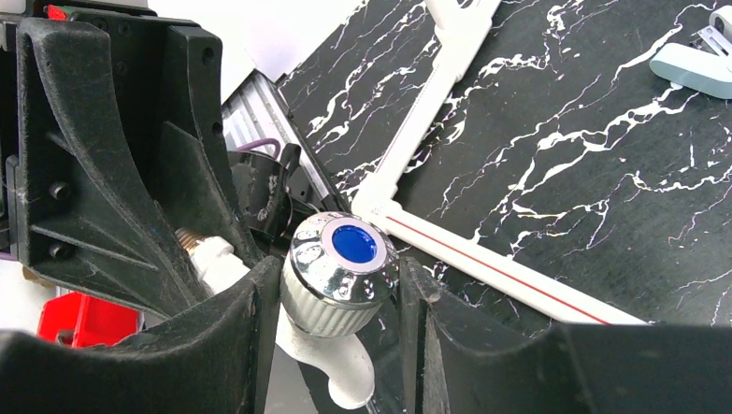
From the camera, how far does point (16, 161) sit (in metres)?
0.142

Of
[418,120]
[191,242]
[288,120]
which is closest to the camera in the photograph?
[191,242]

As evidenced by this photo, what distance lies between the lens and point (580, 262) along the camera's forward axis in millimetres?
301

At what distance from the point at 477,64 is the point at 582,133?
0.136m

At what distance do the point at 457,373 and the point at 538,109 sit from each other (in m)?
0.350

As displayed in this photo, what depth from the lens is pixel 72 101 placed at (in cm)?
12.5

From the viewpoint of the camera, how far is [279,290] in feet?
0.451

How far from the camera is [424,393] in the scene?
0.298ft

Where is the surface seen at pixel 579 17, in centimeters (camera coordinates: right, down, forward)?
(19.5, -17.4, 37.5)

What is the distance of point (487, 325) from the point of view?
0.274 ft

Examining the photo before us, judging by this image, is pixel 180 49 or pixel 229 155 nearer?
pixel 180 49

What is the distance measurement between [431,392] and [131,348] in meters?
0.058

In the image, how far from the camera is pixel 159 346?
2.68 inches

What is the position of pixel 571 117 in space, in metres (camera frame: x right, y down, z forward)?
(0.173, -0.076, 0.345)

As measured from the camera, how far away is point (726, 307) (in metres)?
0.248

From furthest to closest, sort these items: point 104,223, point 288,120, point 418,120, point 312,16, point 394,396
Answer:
point 312,16, point 288,120, point 418,120, point 394,396, point 104,223

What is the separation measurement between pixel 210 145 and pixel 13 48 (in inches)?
2.79

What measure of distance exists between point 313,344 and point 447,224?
23.6 centimetres

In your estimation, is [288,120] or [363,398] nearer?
[363,398]

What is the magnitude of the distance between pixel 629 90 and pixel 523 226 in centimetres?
13.8

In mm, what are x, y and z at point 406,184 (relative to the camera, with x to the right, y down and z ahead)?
(40, -22, 412)

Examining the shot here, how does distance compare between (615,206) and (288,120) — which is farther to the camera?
(288,120)

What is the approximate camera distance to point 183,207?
18.5 cm
